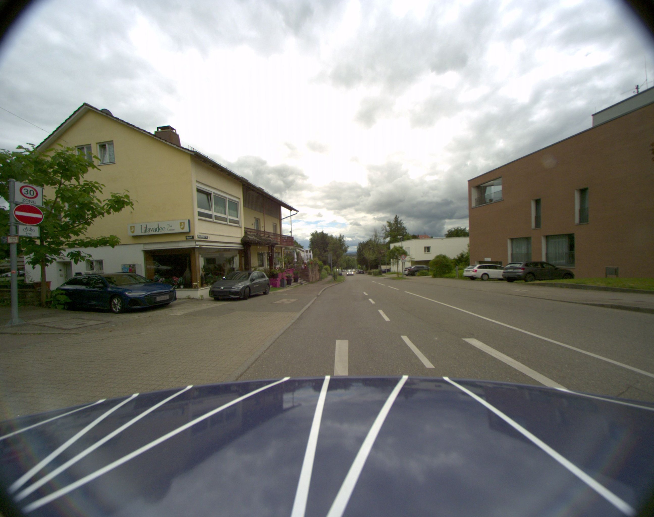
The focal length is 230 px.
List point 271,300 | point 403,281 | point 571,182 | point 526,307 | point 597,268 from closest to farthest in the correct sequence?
point 526,307, point 271,300, point 597,268, point 571,182, point 403,281

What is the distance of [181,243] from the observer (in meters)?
11.3

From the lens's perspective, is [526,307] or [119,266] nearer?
[526,307]

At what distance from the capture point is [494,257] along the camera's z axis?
24.2 metres

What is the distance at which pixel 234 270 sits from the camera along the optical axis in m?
16.7

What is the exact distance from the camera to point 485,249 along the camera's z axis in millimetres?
25282

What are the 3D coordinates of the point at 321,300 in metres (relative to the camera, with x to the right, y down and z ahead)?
(-0.38, 2.06, 12.10)

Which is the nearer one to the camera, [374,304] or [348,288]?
[374,304]

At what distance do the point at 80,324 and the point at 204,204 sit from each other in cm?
1048

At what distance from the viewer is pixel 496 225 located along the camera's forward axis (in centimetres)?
2382

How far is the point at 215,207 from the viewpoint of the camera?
15.5m

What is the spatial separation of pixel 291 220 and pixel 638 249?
25924 mm

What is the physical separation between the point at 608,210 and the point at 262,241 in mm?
23744

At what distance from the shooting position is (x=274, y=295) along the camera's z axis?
46.5 feet

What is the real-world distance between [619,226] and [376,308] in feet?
61.0

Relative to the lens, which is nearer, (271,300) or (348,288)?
(271,300)

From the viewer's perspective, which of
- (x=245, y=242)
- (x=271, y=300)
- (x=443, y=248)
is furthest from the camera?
(x=443, y=248)

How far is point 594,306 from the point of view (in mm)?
7885

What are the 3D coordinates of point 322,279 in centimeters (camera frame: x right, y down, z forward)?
(-83, 285, 3479)

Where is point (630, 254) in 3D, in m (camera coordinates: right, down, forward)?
(19.03, -0.44, 14.46)

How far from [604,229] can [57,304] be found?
2997 centimetres

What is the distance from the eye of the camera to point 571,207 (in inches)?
685

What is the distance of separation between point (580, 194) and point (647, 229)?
4604 mm
